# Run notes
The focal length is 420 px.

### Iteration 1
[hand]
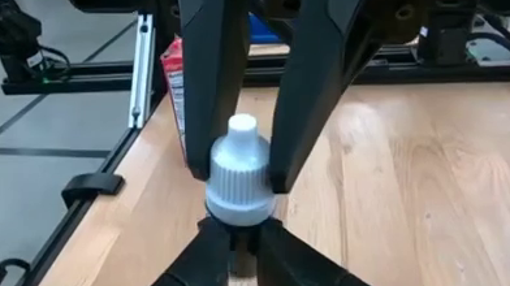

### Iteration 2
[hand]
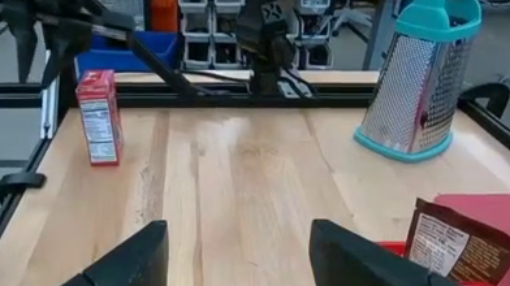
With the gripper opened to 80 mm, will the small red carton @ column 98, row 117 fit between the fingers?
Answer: yes
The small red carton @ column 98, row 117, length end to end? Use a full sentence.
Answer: In the real world, the longest dimension of the small red carton @ column 98, row 117 is about 134 mm.
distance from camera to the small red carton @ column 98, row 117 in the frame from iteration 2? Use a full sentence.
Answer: Seen from the camera, the small red carton @ column 98, row 117 in the frame from iteration 2 lies at a depth of 563 mm.
